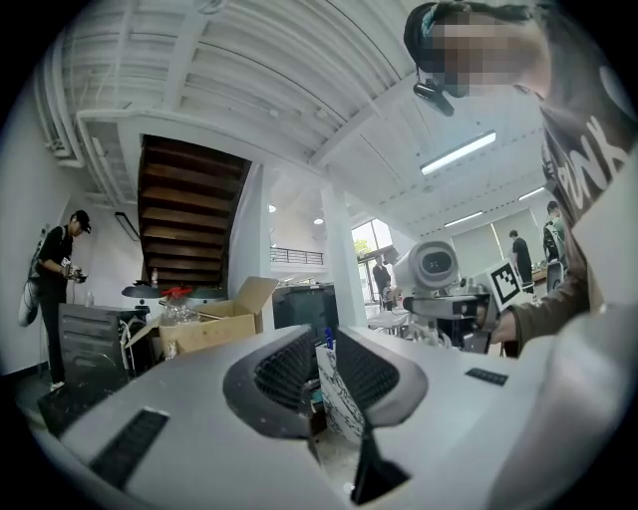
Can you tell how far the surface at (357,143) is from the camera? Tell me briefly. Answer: Approximately 1.59 m.
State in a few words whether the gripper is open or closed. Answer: Slightly open
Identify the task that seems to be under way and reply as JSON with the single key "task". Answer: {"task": "handling or setting up robotic equipment in a workshop"}
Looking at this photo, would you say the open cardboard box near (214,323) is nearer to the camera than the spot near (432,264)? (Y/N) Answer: N
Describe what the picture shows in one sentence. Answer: A fisheye view from a gripper shows a bright white room with several people, a dark wooden staircase, a cardboard box and a person leaning in on the right near some robotic equipment.
